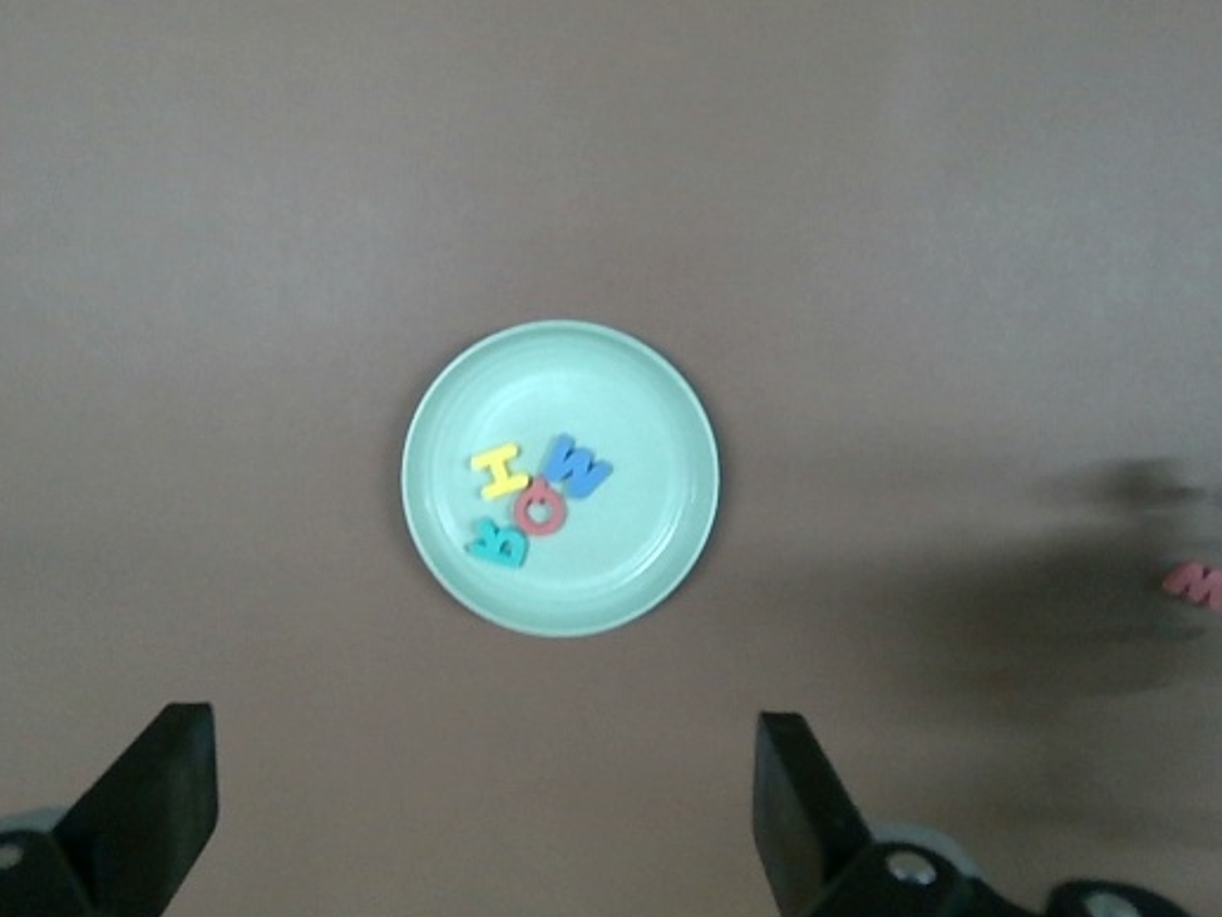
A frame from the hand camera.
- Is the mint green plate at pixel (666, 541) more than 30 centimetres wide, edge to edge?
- Nope.
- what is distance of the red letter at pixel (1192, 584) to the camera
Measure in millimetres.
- The camera is 586 millimetres from the red letter at pixel (1192, 584).
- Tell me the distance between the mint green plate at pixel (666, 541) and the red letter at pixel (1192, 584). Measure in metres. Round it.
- The distance is about 0.34 metres.
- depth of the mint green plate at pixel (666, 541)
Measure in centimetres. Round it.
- It's 59 centimetres away.
